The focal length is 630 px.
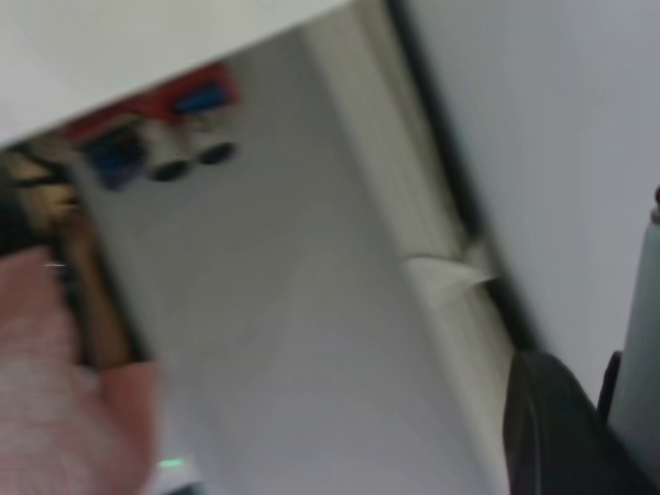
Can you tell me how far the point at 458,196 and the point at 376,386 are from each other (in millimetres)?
464

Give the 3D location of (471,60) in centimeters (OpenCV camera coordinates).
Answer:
(19.8, -28.7, 93.4)

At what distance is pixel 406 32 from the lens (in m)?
1.155

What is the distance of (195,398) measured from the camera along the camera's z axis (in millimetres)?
1427

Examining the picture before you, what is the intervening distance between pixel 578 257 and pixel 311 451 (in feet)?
2.624

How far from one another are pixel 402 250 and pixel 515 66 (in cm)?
55.3

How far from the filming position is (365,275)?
138.6cm

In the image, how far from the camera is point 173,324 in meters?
1.422

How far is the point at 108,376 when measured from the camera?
1.157 meters

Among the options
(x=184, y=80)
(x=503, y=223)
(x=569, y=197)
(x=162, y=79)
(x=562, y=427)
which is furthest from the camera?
(x=184, y=80)

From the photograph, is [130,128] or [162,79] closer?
[162,79]

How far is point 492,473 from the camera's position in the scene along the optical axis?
1362 mm

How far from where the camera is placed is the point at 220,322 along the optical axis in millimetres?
1413

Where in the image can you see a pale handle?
(641, 330)

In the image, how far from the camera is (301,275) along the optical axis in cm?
139.8

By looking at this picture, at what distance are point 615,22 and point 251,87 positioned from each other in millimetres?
938

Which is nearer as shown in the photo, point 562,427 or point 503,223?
point 562,427

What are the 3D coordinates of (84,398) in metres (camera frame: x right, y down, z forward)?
(-0.427, 0.243, 1.077)
